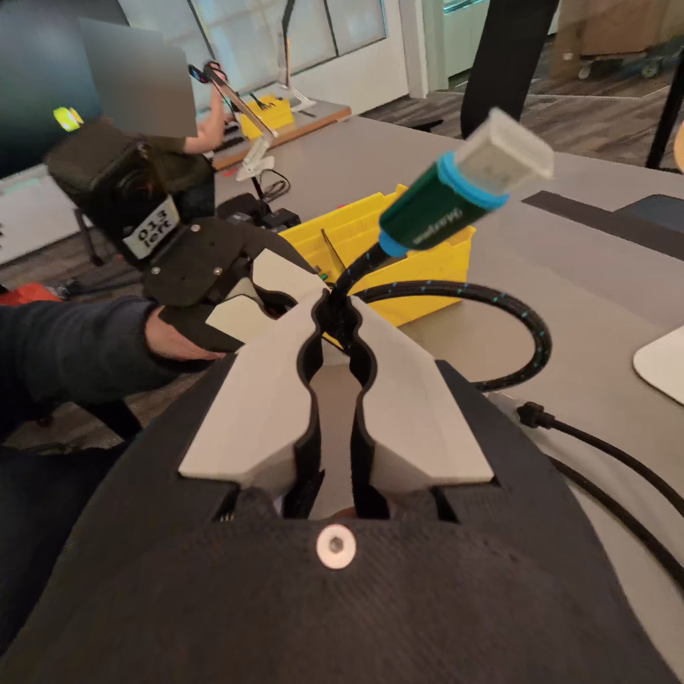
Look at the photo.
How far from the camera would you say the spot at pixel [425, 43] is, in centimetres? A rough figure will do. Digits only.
406
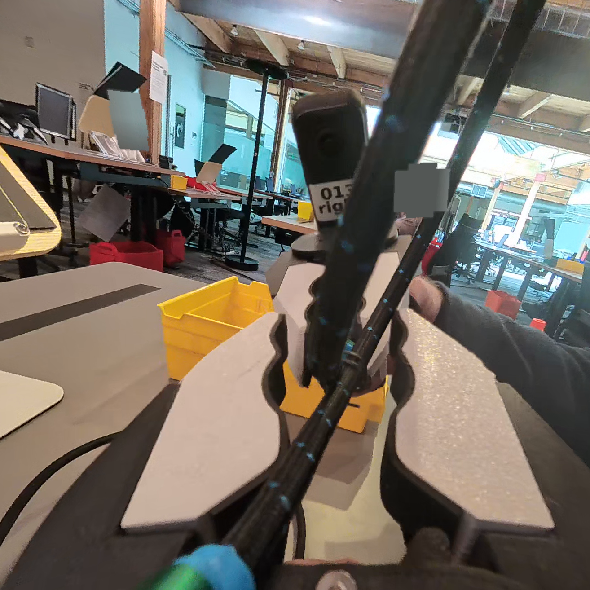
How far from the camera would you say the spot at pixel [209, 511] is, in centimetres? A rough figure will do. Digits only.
6
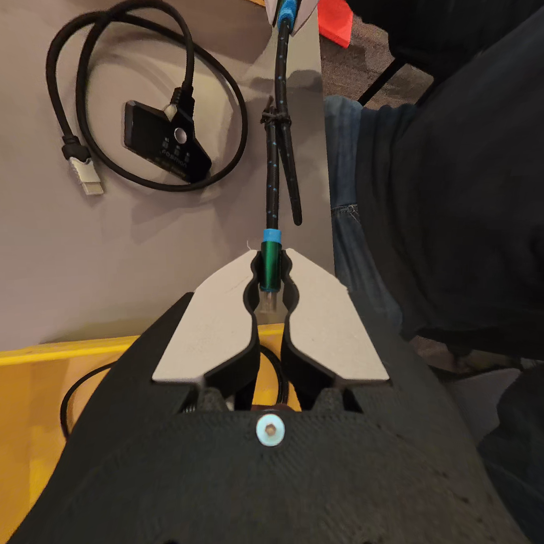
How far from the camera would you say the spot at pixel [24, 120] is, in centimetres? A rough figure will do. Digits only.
23
